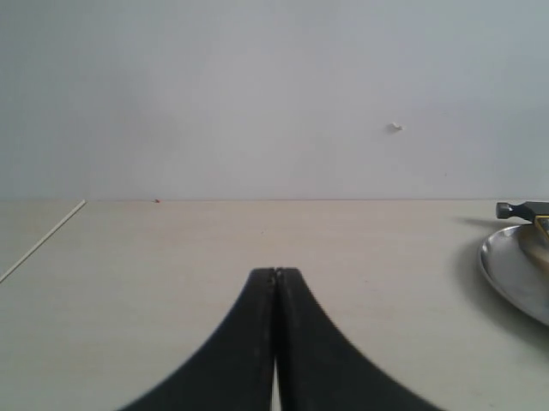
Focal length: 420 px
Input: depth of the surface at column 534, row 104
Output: 61.4 centimeters
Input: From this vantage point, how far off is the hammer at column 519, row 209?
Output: 60.6 centimeters
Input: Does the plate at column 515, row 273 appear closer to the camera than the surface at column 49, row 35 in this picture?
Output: yes
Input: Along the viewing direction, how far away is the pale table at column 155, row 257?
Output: 56.9 centimeters
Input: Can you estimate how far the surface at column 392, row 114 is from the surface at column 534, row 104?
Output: 19.9 centimeters
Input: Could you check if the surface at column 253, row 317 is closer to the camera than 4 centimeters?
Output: no
